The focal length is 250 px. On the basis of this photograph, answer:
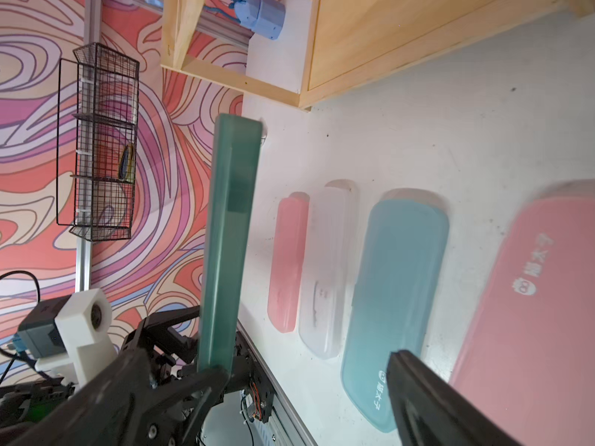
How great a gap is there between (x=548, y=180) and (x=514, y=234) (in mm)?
40

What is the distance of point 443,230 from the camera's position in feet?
0.77

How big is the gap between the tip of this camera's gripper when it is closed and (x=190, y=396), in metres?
0.16

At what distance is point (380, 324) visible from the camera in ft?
0.89

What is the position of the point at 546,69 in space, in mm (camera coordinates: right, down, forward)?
(168, -97, 190)

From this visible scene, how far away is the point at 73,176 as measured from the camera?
524 millimetres

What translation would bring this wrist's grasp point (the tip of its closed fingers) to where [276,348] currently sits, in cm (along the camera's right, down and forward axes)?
(-3.2, 17.0, 37.3)

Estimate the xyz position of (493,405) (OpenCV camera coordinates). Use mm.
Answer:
(135, 118, 190)

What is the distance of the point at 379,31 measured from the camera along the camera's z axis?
0.28 metres

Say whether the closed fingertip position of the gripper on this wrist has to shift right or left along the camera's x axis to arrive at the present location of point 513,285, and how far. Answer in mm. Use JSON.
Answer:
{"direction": "right", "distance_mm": 152}

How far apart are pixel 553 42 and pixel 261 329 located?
0.53 m

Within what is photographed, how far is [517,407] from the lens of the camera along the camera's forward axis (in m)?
0.18

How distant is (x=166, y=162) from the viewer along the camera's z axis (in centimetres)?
66.9

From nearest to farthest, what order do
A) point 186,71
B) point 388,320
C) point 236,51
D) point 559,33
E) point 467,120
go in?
point 559,33, point 467,120, point 388,320, point 186,71, point 236,51

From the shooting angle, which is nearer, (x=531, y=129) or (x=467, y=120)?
(x=531, y=129)

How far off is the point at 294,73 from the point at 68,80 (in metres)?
0.53

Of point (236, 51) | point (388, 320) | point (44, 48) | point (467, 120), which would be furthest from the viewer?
point (236, 51)

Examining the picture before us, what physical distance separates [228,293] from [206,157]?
62.2cm

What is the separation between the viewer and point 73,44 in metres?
0.52

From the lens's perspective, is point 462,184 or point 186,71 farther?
point 186,71

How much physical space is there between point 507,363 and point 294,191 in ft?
1.11

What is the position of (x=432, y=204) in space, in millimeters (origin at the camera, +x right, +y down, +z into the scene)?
(123, -16, 247)

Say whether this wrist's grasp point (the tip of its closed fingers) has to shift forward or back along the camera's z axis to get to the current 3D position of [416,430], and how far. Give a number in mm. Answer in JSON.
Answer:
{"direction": "back", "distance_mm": 19}

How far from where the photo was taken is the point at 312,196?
1.330 feet

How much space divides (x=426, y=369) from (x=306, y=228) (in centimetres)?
33.6

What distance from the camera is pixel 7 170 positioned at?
0.49m

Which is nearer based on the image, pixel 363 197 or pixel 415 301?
pixel 415 301
